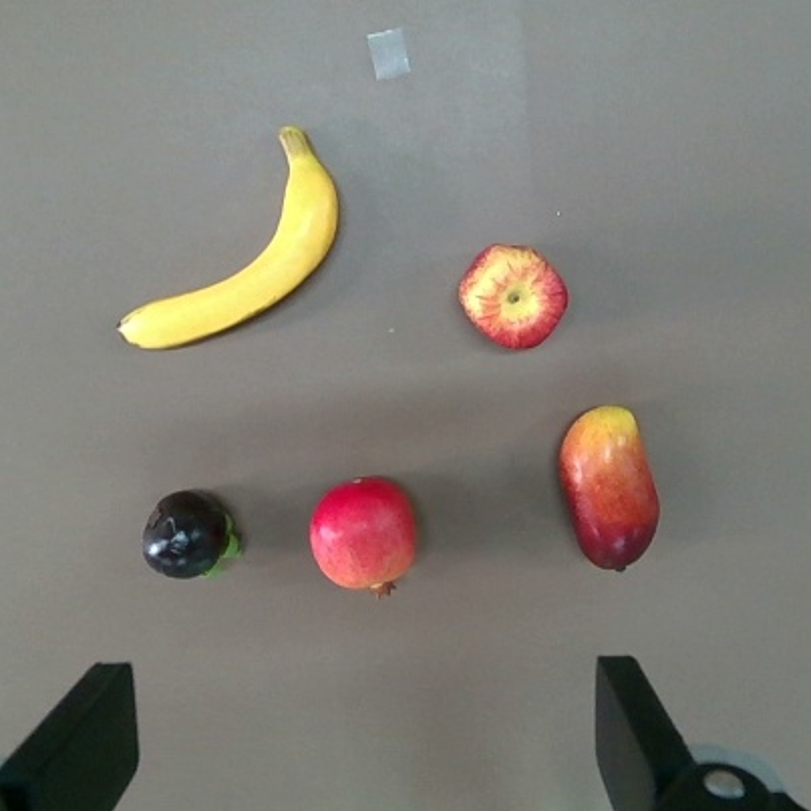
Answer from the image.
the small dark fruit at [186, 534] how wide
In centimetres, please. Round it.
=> Looks like 7 centimetres.
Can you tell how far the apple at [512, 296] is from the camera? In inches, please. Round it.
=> Roughly 20 inches from the viewpoint.
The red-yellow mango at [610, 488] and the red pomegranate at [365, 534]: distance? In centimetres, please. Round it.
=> roughly 17 centimetres
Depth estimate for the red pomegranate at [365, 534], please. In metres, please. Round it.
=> Estimated at 0.54 metres.
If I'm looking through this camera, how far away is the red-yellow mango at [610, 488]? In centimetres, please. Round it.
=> Approximately 55 centimetres.
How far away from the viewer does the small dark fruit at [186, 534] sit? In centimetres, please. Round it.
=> 55 centimetres.
